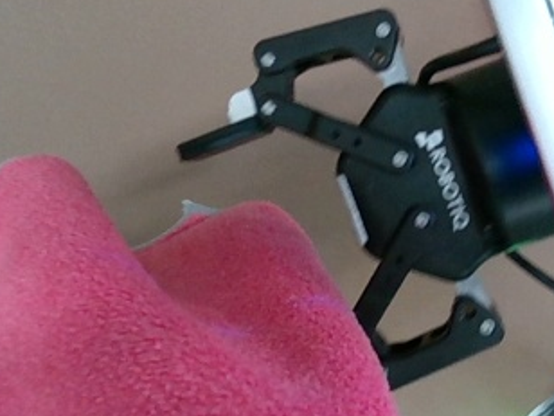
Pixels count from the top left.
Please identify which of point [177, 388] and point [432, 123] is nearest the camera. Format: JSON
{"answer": "point [177, 388]"}
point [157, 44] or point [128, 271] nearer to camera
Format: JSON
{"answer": "point [128, 271]"}
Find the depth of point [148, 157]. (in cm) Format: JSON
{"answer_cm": 55.7}
